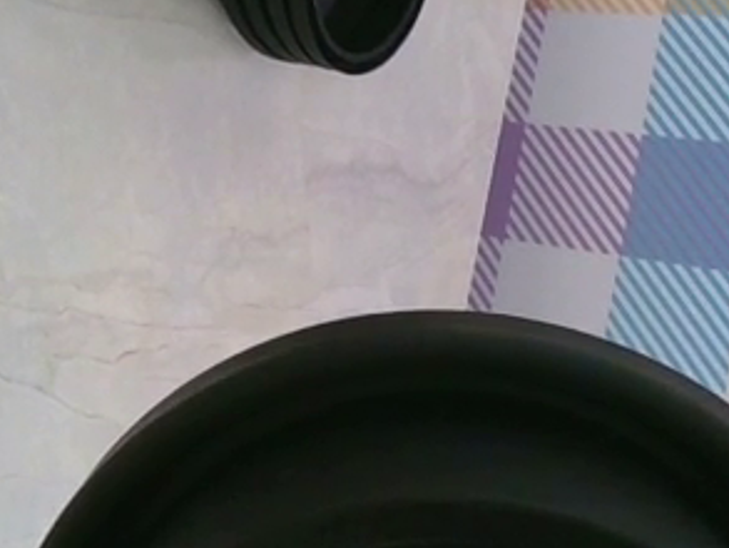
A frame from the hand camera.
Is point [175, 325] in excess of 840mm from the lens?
Nope

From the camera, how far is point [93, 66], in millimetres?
346mm

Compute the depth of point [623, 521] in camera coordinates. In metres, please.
0.078m

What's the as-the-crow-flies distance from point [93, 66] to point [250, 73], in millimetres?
87mm

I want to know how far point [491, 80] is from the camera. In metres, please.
0.630m

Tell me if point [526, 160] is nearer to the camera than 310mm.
Nope

